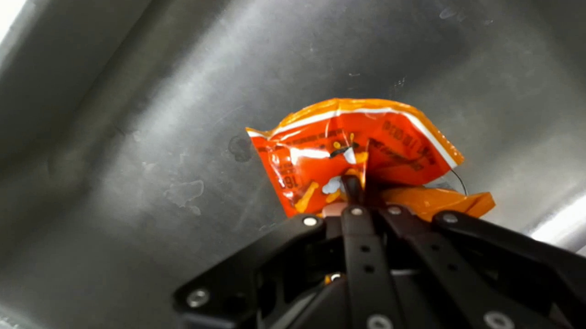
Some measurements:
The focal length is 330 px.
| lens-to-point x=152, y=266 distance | 30.1 cm |
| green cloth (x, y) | no green cloth visible |
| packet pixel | x=329, y=137 |
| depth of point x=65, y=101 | 22.0 cm |
